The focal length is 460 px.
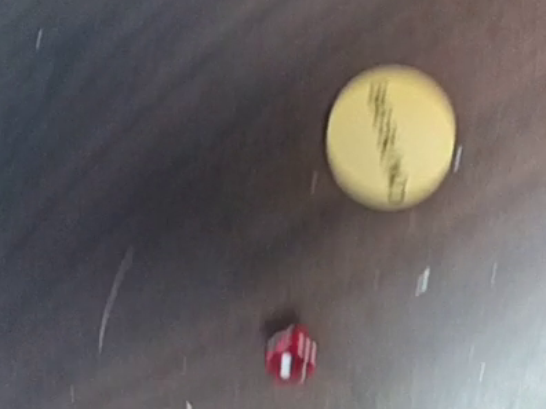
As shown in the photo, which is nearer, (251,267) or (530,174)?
(530,174)

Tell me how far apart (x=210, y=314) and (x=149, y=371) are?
0.151ft

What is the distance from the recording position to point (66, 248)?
0.701 feet

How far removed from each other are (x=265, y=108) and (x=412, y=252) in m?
0.08

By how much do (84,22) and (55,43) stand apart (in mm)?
20

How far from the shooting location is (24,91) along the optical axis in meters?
0.22

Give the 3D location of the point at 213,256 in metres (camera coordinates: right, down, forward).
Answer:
(-0.025, 0.022, 0.191)

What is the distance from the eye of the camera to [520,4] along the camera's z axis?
0.15 metres

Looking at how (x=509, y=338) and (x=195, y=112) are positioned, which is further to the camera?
(x=195, y=112)

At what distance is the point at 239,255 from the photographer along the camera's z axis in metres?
0.19

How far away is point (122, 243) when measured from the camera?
20.4 cm

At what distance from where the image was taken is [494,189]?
158mm

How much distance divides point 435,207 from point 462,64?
2.19 inches

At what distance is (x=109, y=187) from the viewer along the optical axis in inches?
8.04

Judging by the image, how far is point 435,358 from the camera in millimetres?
167

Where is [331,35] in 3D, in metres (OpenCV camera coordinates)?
(0.022, -0.066, 0.172)

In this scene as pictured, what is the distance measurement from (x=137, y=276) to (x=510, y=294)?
15.8 centimetres

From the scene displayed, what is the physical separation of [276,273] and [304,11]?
0.345 ft

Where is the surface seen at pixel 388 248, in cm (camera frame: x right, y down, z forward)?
(4.3, 1.7, 17.0)

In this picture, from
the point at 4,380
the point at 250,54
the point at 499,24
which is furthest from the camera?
the point at 4,380

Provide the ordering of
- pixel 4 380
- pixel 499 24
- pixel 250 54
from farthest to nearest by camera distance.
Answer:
pixel 4 380, pixel 250 54, pixel 499 24

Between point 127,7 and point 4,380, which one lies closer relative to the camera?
point 127,7

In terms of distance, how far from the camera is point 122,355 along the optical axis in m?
0.21
